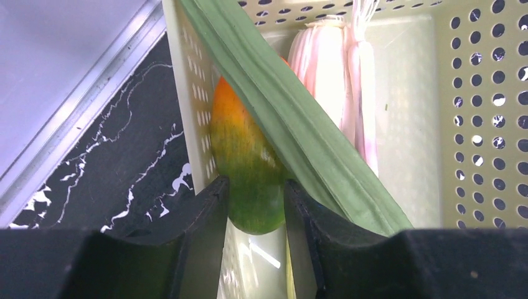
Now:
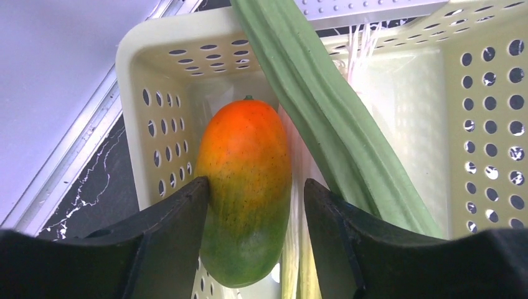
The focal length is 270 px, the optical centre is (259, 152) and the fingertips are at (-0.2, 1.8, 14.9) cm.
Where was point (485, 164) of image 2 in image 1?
[471, 132]
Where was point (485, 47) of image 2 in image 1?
[471, 10]
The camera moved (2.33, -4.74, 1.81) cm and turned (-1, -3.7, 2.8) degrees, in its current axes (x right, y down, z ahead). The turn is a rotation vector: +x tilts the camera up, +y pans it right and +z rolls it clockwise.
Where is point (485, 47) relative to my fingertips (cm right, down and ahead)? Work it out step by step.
Match in image 1: (471, 10)
Lens distortion: small
Corrected for the turn = (471, 10) rotated by (1, 3.7, -2.8) degrees = (495, -15)
Disparity in y = -15 - 47 = -62 px
Pixels from centre = -15 - 152 = -167 px
Depth = (focal length * move down - pixels from centre * move ahead) / disparity = (270 * (-4.74) - (-167) * 1.81) / (-62) = (-1279.8 - (-302.27)) / (-62) = -977.53 / (-62) = 15.8 cm
Right of the camera ~ 13.5 cm
Down from the camera ~ -6.2 cm
From the fingertips = (right, down, depth) - fingertips = (13.5, -6.2, 15.8) - (-0.2, 1.8, 14.9) = (13.7, -8.0, 0.9) cm
If I closed now, would that point be between the fingertips? no
